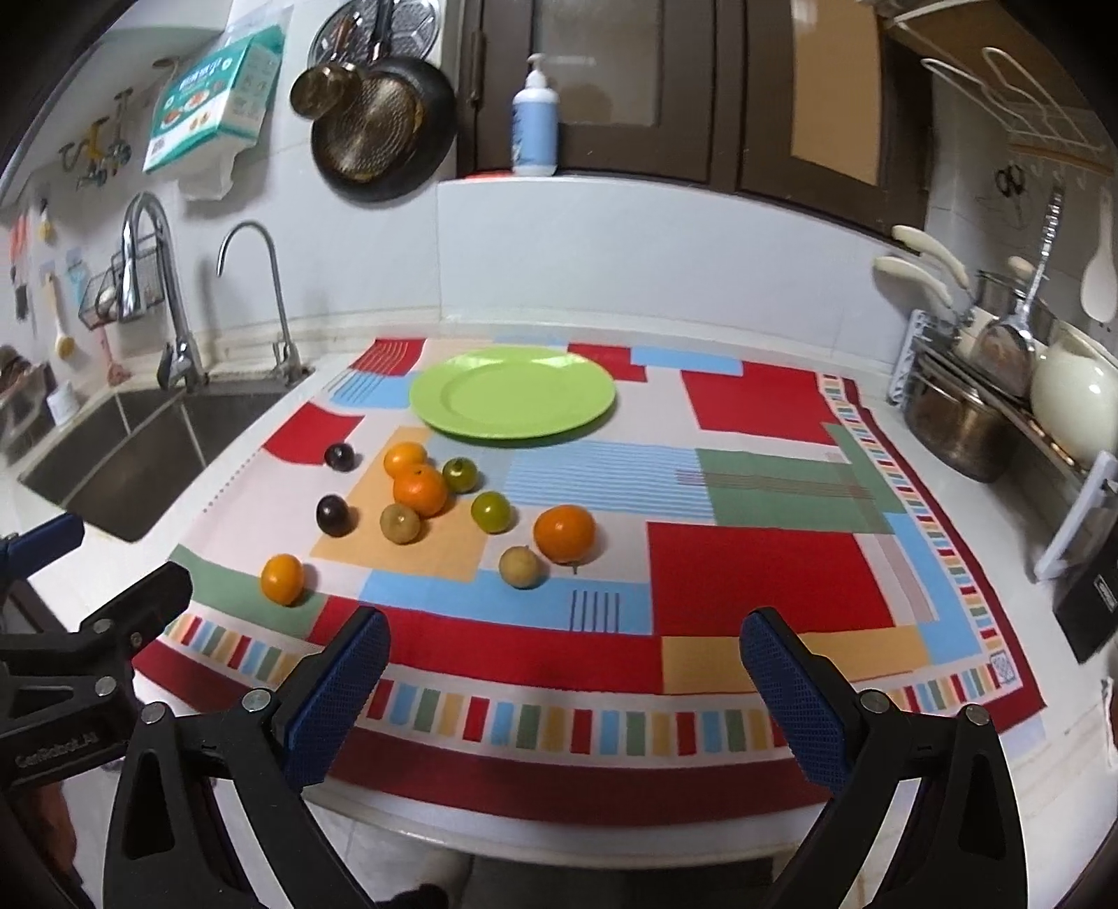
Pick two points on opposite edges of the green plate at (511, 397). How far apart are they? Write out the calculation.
Actual size ≈ 21.9 cm
Opposite edges: (409, 393), (617, 393)
Size in the image = 617 − 409 = 208 px
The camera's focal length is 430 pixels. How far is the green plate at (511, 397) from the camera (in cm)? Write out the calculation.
Distance from the camera = focal length × actual size ÷ size in the image = 430 × 21.9 ÷ 208 = 45.3 cm
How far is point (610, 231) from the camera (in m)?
0.482
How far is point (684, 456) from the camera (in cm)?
38.4
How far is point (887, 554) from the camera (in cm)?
28.5
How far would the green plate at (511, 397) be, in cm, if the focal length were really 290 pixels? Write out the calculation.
Distance from the camera = focal length × actual size ÷ size in the image = 290 × 21.9 ÷ 208 = 30.5 cm
